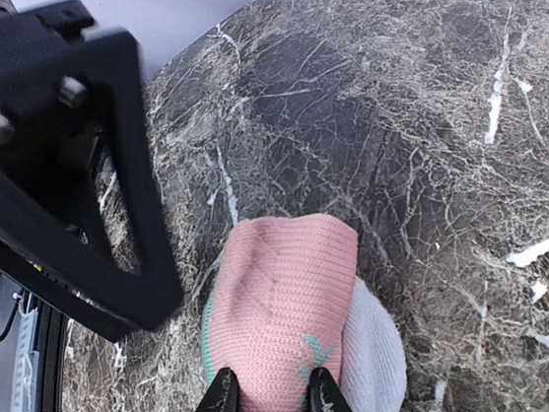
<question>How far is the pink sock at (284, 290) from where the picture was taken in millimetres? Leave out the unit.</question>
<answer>91</answer>
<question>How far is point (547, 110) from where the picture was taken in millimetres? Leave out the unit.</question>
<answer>114</answer>
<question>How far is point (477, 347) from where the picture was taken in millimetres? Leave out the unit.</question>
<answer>92</answer>
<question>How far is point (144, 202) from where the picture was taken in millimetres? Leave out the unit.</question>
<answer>88</answer>
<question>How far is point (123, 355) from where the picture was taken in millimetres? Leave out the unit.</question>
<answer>183</answer>
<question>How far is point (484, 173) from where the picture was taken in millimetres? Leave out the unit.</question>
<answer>120</answer>
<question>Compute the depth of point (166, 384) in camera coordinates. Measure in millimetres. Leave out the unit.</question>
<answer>154</answer>
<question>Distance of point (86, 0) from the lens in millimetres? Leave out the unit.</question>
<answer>372</answer>
